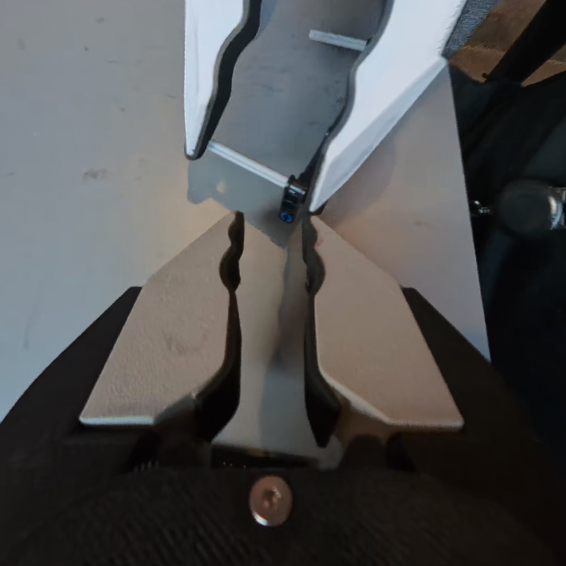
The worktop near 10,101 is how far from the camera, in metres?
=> 0.145
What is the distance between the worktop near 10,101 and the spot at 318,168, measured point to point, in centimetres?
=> 13.8
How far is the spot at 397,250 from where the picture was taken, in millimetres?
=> 176
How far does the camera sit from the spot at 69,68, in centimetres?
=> 15.2
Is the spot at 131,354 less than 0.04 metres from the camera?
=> No.
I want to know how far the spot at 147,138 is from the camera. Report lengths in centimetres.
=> 15.6
